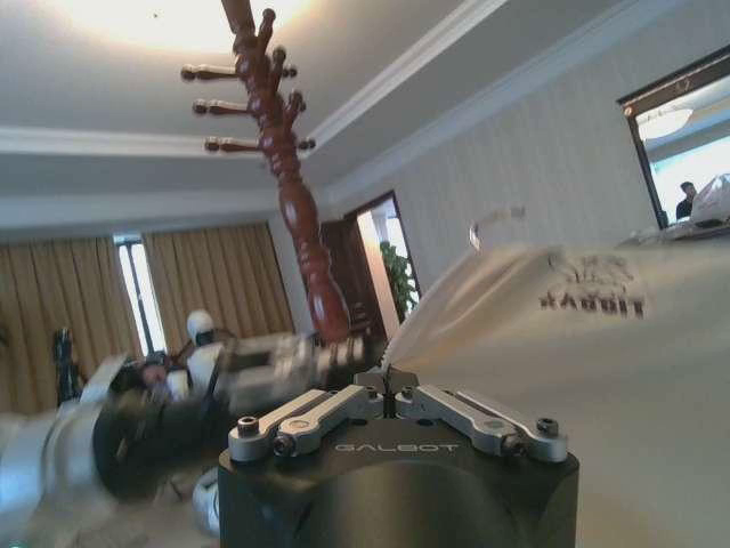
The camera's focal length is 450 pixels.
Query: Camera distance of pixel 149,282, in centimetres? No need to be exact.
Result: 488 cm
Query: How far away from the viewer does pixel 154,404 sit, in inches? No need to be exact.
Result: 11 in
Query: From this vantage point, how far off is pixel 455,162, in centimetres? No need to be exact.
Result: 433 cm
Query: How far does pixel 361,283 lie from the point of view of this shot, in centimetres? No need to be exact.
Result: 557 cm
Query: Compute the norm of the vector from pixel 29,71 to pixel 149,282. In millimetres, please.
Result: 2783 mm
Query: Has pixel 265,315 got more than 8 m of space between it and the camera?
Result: no
